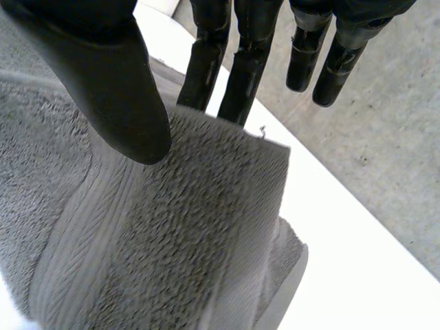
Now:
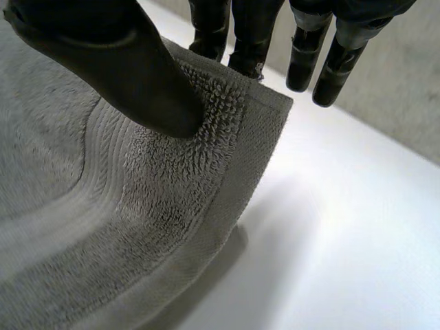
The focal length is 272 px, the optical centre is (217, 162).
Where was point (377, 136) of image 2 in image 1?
[394, 243]
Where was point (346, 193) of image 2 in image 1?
[362, 303]
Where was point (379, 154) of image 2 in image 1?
[395, 264]
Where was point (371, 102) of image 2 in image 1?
[394, 208]
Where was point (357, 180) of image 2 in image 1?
[373, 290]
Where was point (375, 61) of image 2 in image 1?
[408, 171]
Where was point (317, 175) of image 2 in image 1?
[336, 275]
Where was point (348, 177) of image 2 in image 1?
[365, 284]
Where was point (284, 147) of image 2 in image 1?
[307, 234]
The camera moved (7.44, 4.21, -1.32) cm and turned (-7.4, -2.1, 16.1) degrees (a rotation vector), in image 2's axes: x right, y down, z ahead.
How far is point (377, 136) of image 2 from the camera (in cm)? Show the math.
Same point in image 1: (394, 243)
Lens distortion: small
Without the rotation = (394, 243) rotated by (7.4, 2.1, -16.1) degrees = (416, 155)
Shift in x = 416 - 377 = 39 px
Pixels from centre = 416 - 217 = 199 px
Depth = (focal length × move right - pixels from centre × move ahead) / shift = (272 × 7.44 - 199 × (-1.32)) / 39 = (2023.68 - (-262.68)) / 39 = 2286.36 / 39 = 58.6 cm
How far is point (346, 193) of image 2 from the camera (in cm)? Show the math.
Same point in image 1: (362, 303)
Lens distortion: small
Without the rotation = (362, 303) rotated by (7.4, 2.1, -16.1) degrees = (396, 219)
Shift in x = 396 - 346 = 50 px
Pixels from centre = 396 - 217 = 179 px
Depth = (focal length × move right - pixels from centre × move ahead) / shift = (272 × 7.44 - 179 × (-1.32)) / 50 = (2023.68 - (-236.28)) / 50 = 2259.96 / 50 = 45.2 cm
